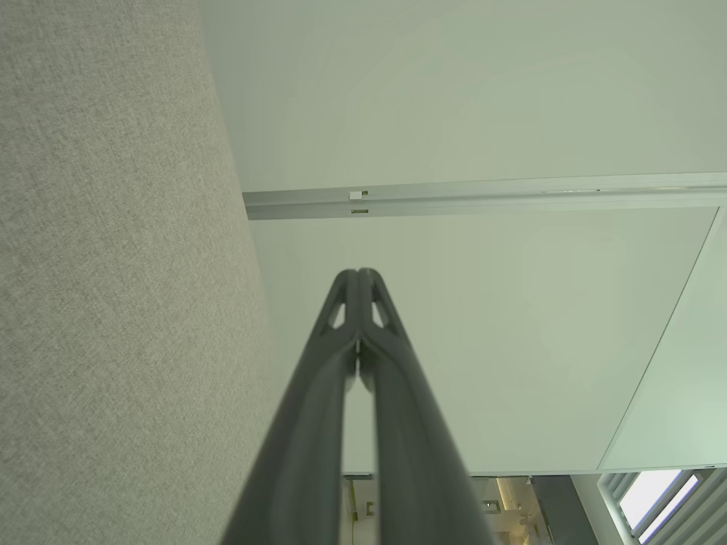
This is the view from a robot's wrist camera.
| sensor-to-spot at pixel (260,181) distance (centimeters) | 69 |
| sensor-to-spot at pixel (72,428) distance (centimeters) | 17 |
| sensor-to-spot at pixel (354,105) distance (centimeters) | 59 |
| sensor-to-spot at pixel (637,300) distance (centimeters) | 80 |
| sensor-to-spot at pixel (117,214) distance (centimeters) | 20 |
| sensor-to-spot at pixel (461,156) distance (centimeters) | 64 |
| the spot at pixel (341,193) z distance from camera (centimeters) | 70 |
